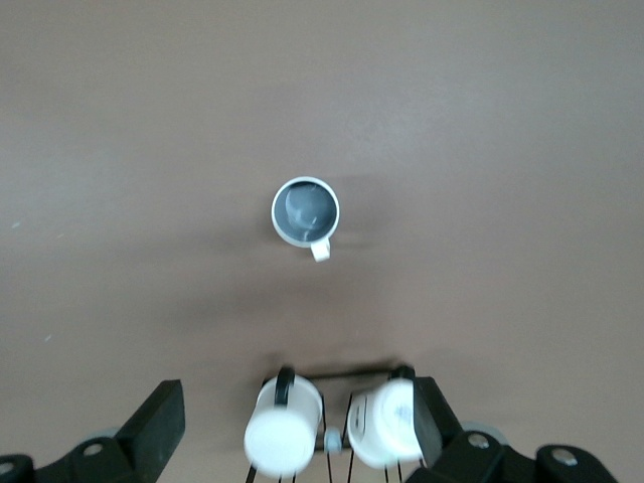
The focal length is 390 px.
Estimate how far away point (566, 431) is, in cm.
60.7
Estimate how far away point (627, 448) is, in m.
0.608
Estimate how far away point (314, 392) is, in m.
0.541
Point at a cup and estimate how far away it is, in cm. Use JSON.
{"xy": [280, 435], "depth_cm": 46.1}
